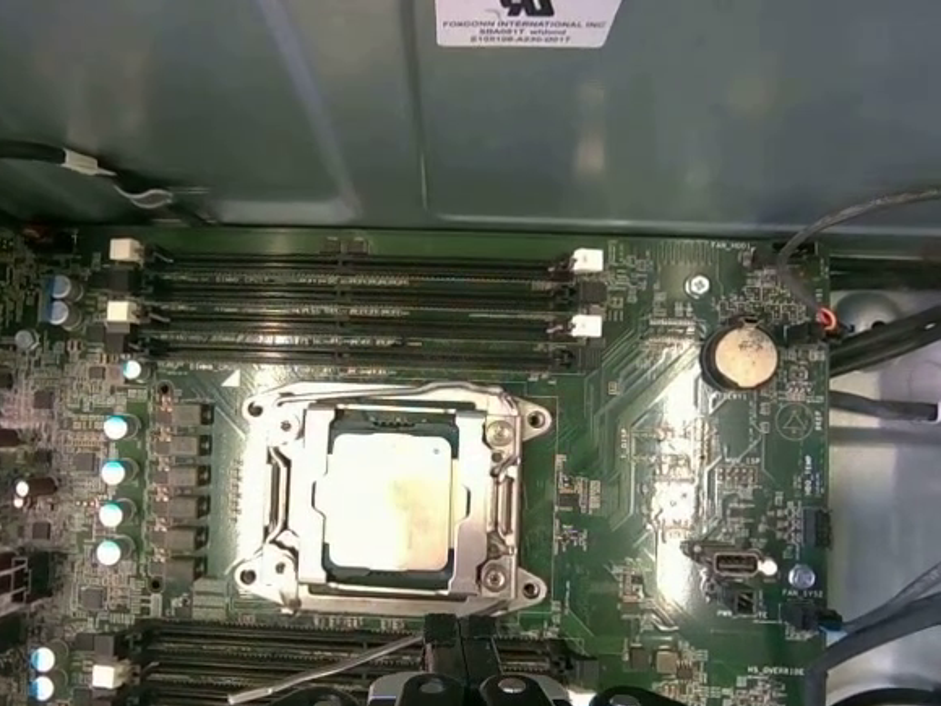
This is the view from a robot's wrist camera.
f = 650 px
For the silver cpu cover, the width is 9 centimeters.
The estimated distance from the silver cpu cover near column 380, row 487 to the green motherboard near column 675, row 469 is 10 centimeters.
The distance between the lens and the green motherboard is 21 centimeters.
